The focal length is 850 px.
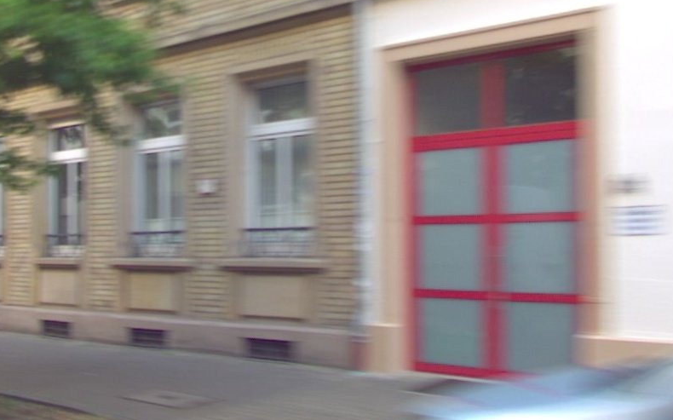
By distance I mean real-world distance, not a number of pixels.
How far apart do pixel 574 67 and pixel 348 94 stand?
11.8ft

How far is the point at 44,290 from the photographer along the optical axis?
1254cm

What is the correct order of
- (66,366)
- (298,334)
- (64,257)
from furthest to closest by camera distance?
(64,257) → (66,366) → (298,334)

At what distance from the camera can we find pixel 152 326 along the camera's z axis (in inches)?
435

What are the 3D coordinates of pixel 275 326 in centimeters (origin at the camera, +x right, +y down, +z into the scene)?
(-72, 133, 992)

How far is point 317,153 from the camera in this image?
31.6 ft

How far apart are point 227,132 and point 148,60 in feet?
11.0

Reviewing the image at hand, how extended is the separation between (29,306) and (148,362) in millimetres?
3030

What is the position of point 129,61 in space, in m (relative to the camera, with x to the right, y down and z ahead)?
(-1.75, -1.22, 7.06)

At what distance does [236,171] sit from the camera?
10.4 meters

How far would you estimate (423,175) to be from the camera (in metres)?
9.11

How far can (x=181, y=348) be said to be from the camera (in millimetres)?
10684

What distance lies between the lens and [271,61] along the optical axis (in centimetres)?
1008

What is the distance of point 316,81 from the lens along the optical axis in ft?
31.6

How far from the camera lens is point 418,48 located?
890cm

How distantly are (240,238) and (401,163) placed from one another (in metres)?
2.40

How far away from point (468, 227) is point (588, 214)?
1185 millimetres

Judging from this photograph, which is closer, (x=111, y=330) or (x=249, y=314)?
(x=249, y=314)

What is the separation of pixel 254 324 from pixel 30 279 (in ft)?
15.0

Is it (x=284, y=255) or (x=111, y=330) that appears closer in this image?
(x=284, y=255)

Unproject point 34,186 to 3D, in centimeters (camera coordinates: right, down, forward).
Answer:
(-384, -28, 1049)

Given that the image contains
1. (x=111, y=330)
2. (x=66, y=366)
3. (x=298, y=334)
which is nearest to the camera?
(x=298, y=334)

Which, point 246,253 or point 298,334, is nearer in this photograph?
point 298,334
